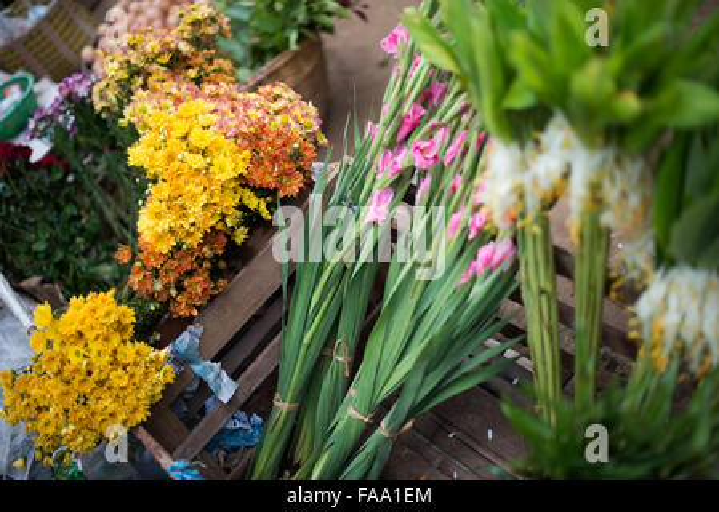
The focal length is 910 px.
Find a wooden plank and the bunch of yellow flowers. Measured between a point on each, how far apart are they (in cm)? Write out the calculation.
Wooden plank: pixel (232, 404), depth ≈ 177.8 cm
Bunch of yellow flowers: pixel (191, 180), depth ≈ 176.5 cm
Offset in the image plane ≈ 44.3 cm
Depth offset = 177.8 − 176.5 = 1.3 cm
Straight-line distance = √(offset in the image plane² + depth offset²) = √(44.3² + 1.3²) = 44.3 cm
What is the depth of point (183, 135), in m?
1.817
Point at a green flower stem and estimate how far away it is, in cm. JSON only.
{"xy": [542, 311], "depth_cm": 150.3}
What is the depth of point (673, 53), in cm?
123.9
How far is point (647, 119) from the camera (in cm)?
125.2
